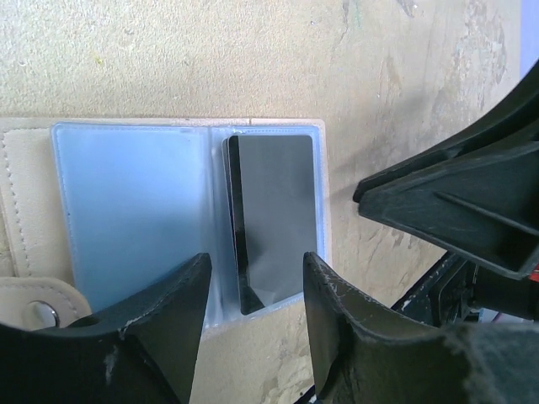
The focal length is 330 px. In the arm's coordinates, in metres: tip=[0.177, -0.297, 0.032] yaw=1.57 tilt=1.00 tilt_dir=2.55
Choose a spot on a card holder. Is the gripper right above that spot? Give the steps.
Card holder: pixel (126, 210)
Spot straight below the gripper: (240, 255)
Error right in the image ≈ -0.052 m
Error up in the image ≈ 0.024 m
Image right, in the arm's axes = (cos(yaw), sin(yaw)) = (cos(1.57), sin(1.57)) = (0.001, 1.000)
Image up, in the arm's axes = (-sin(yaw), cos(yaw)) = (-1.000, 0.001)
Move = error right · image right + error up · image up = -0.052 · (0.001, 1.000) + 0.024 · (-1.000, 0.001) = (-0.024, -0.052) m
Goal = tip + move = (0.177, -0.297) + (-0.024, -0.052) = (0.153, -0.349) m
Distance to move = √((-0.024)² + (-0.052)²) = 0.057 m
Lined up (within 0.02 m)? 0.057 ≥ 0.02, so no
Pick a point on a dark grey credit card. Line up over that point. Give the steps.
Dark grey credit card: pixel (274, 210)
Spot straight below the gripper: (240, 255)
Error right in the image ≈ 0.021 m
Error up in the image ≈ 0.021 m
Image right, in the arm's axes = (cos(yaw), sin(yaw)) = (cos(1.57), sin(1.57)) = (0.001, 1.000)
Image up, in the arm's axes = (-sin(yaw), cos(yaw)) = (-1.000, 0.001)
Move = error right · image right + error up · image up = 0.021 · (0.001, 1.000) + 0.021 · (-1.000, 0.001) = (-0.021, 0.021) m
Goal = tip + move = (0.177, -0.297) + (-0.021, 0.021) = (0.156, -0.276) m
Distance to move = √((-0.021)² + 0.021²) = 0.030 m
Lined up before moving (within 0.02 m)? 0.030 ≥ 0.02, so no
